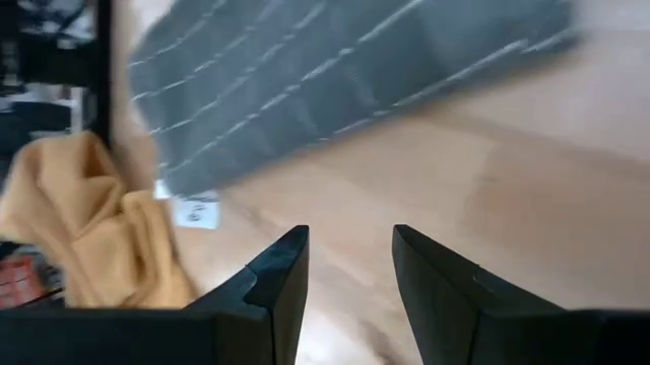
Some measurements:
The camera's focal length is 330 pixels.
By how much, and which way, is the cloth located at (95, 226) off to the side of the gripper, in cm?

Maybe 25.2 centimetres to the left.

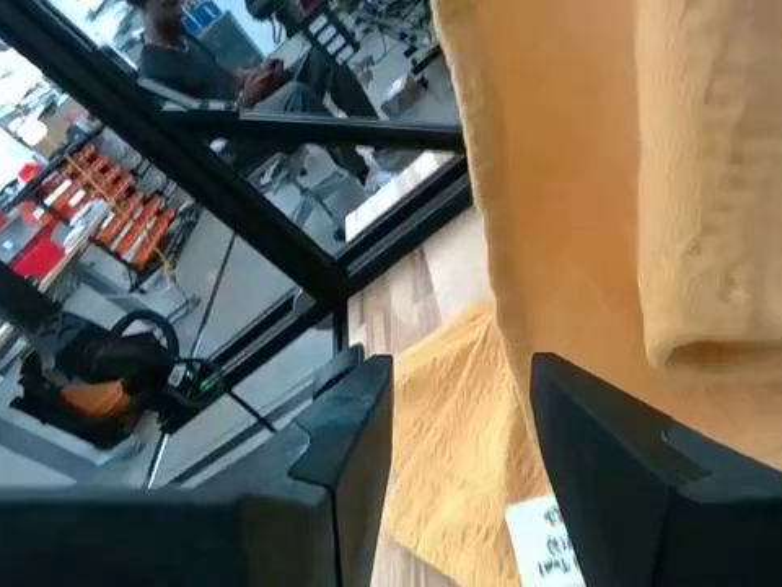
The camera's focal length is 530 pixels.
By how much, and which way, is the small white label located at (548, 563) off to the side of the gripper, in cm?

Maybe 4.9 centimetres to the right.

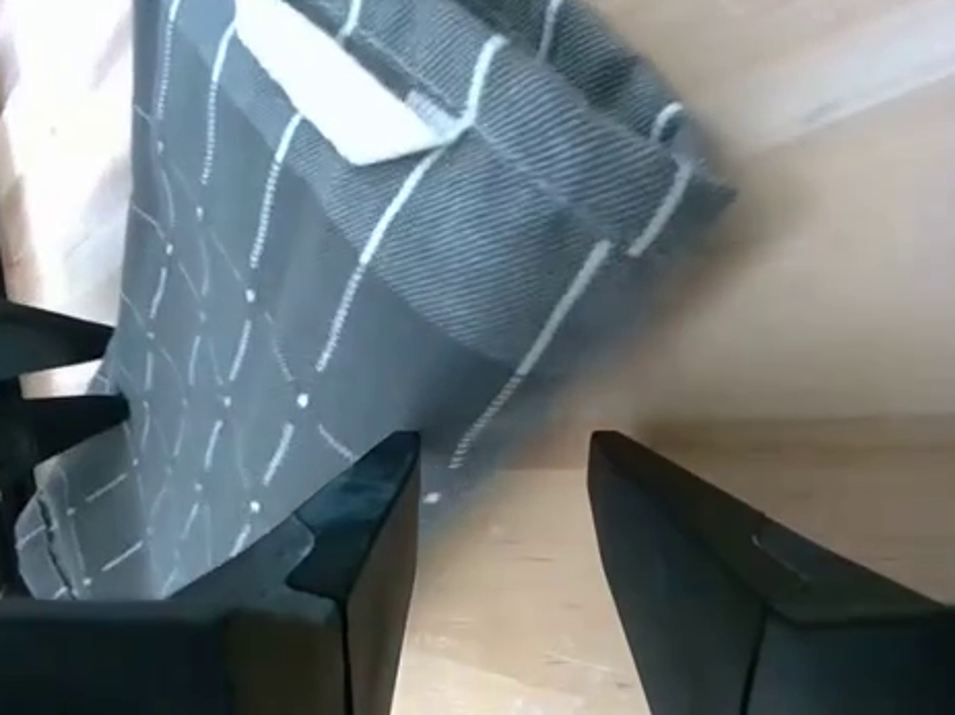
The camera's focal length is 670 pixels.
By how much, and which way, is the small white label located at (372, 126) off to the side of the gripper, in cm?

Maybe 2.2 centimetres to the left.

